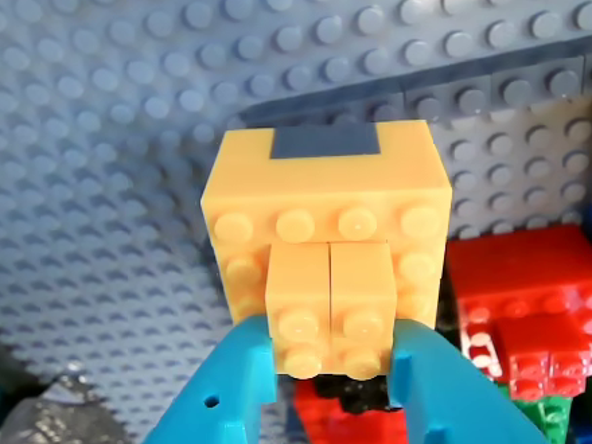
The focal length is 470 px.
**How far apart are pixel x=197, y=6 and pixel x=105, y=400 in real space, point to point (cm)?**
About 13.2 cm.

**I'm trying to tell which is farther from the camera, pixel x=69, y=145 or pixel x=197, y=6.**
Pixel x=69, y=145.

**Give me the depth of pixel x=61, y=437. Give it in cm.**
About 17.7 cm.

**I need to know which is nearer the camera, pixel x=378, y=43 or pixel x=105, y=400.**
Pixel x=378, y=43.

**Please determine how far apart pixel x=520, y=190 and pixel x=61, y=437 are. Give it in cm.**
About 17.5 cm.

